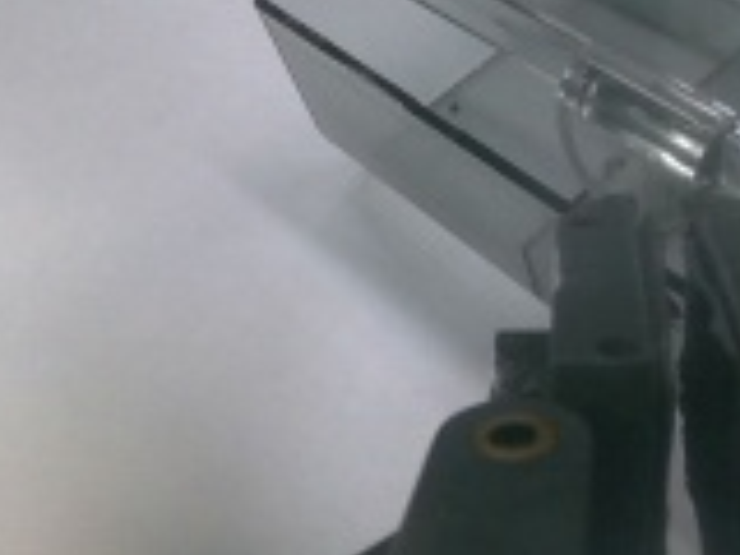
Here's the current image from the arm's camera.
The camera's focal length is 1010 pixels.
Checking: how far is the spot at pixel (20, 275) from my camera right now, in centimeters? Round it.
I'd say 21cm.
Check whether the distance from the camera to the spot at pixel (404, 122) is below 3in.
no
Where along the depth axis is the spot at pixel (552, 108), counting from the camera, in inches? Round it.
That's 8in.
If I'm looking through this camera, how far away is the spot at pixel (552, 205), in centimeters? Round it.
The camera is 12cm from the spot at pixel (552, 205).
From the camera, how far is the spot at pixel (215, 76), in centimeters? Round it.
23cm, roughly.
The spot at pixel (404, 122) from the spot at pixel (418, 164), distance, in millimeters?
It's about 15mm.
